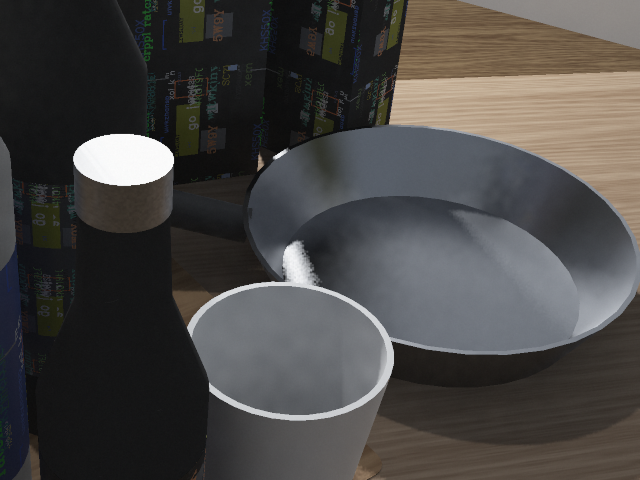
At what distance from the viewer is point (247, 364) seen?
20.17 inches

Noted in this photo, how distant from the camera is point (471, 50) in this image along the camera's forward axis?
273.5 centimetres

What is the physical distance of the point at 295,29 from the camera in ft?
2.431

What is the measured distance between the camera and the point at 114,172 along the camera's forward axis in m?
0.328

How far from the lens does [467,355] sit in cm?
56.8

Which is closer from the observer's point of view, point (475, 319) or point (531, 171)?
point (475, 319)

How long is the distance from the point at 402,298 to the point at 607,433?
14.5cm

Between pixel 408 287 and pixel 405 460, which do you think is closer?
pixel 405 460

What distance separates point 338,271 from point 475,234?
107mm

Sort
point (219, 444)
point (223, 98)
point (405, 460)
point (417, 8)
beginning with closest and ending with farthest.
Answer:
point (219, 444), point (405, 460), point (223, 98), point (417, 8)

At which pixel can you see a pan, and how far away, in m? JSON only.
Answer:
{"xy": [438, 245], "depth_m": 0.718}

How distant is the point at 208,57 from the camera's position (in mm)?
704

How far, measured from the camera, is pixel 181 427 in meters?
0.372

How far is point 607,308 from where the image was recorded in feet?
2.094

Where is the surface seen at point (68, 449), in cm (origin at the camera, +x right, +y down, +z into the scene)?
(-8.4, 7.0, 36.8)

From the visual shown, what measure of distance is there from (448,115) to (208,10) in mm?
260

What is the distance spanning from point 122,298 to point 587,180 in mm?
539

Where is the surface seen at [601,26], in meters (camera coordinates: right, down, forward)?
(0.729, -0.553, 2.861)
